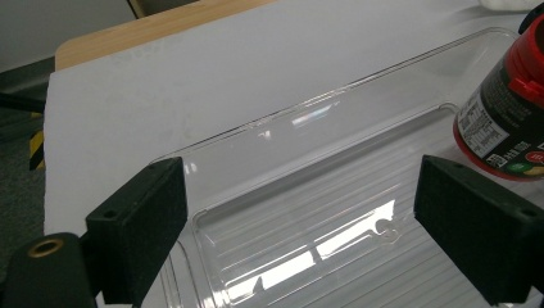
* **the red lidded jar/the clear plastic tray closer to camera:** red lidded jar
